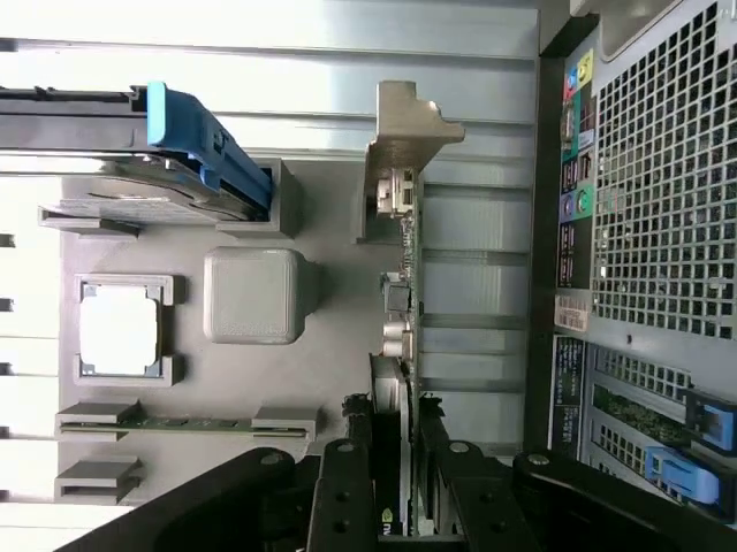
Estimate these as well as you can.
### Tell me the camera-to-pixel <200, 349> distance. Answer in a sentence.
The distance between the lens and pixel <200, 349> is 27.3 centimetres.

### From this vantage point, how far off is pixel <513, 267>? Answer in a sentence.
Measured from the camera, pixel <513, 267> is 27.8 centimetres away.

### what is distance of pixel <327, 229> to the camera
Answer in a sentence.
Pixel <327, 229> sits 27.4 centimetres from the camera.

